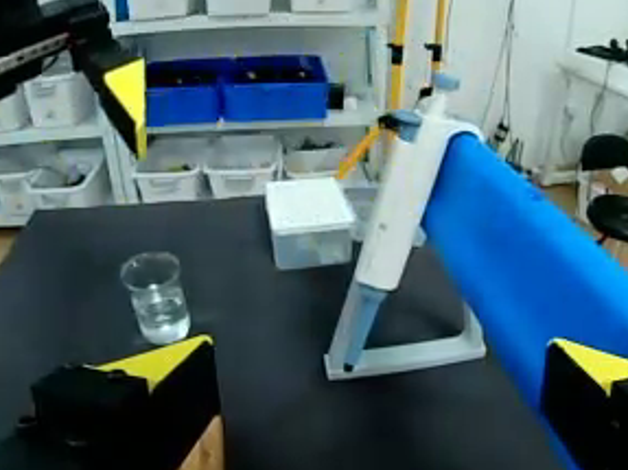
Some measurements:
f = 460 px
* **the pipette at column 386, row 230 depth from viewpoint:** 0.3 m
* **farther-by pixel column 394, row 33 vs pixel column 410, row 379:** 1.2 m
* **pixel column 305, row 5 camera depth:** 1.6 m
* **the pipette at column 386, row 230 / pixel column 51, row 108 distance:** 1.9 m
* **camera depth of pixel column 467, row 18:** 2.2 m
